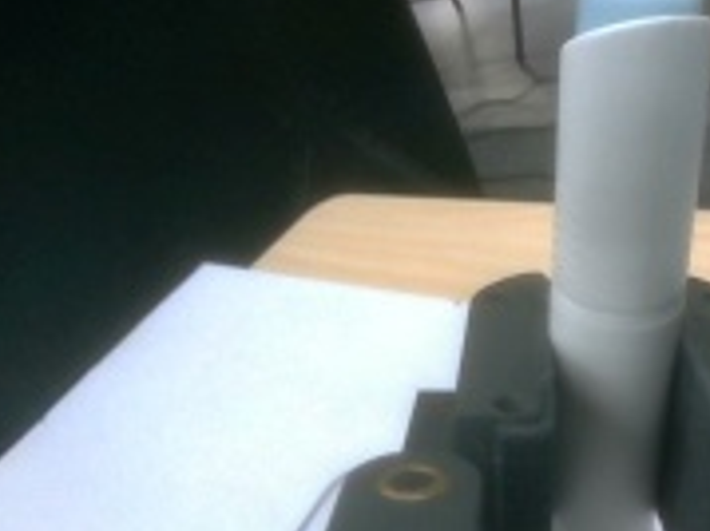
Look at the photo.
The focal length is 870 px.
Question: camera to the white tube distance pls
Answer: 77 mm

